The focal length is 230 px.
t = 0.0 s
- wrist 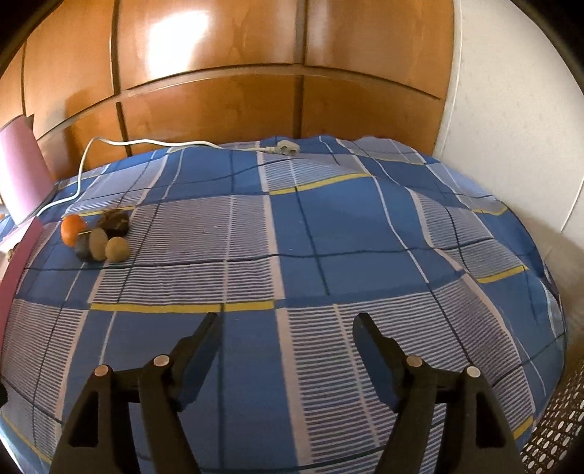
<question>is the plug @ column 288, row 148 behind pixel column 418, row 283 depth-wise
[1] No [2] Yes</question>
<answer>2</answer>
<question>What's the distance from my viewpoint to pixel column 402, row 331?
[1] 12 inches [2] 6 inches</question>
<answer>2</answer>
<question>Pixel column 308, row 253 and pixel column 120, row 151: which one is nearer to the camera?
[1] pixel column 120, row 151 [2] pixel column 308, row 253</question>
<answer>2</answer>
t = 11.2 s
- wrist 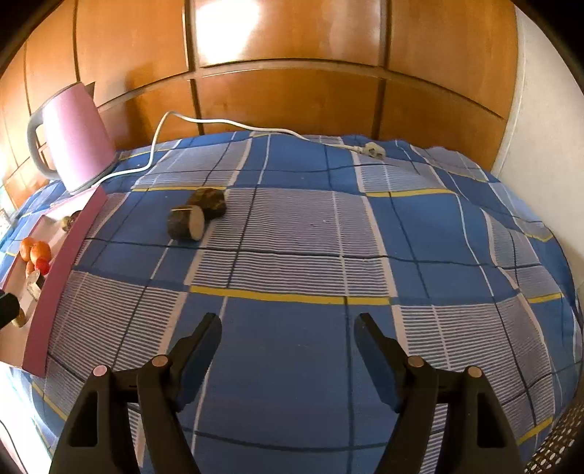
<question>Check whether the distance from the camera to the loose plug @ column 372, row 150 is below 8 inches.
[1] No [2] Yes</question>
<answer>1</answer>
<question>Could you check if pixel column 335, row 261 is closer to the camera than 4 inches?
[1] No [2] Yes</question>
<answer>1</answer>
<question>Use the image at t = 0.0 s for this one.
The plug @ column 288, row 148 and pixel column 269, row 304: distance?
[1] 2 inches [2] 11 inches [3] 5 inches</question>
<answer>2</answer>
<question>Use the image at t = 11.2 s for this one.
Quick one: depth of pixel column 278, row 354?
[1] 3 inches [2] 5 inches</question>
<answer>2</answer>
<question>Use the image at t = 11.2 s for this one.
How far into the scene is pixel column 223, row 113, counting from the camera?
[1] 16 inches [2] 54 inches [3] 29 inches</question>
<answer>1</answer>
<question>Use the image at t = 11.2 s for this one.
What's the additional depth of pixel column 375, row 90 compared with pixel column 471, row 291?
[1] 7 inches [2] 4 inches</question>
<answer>1</answer>
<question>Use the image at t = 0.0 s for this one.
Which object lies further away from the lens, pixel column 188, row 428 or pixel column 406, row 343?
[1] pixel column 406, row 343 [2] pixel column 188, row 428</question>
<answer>1</answer>
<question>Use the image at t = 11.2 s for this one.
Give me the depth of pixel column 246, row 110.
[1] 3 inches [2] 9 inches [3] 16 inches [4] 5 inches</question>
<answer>3</answer>
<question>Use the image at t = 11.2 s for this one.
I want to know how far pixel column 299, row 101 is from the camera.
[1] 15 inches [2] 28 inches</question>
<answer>1</answer>
